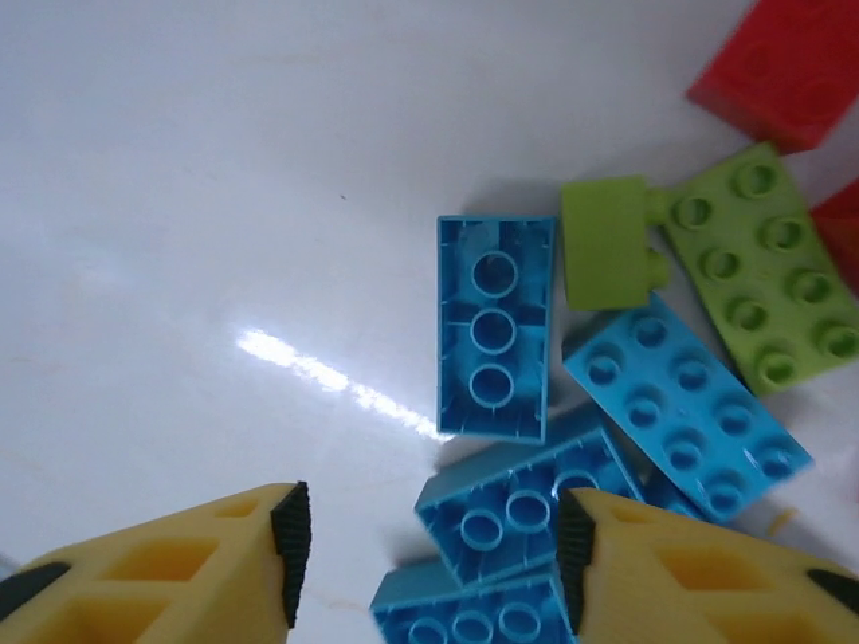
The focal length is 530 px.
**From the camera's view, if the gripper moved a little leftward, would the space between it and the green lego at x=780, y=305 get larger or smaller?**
larger

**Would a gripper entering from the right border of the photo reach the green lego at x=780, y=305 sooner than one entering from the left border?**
yes

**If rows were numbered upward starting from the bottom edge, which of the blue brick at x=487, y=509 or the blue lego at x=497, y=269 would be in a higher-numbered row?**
the blue lego

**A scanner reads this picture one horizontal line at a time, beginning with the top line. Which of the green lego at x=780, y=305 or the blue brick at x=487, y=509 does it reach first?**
the green lego

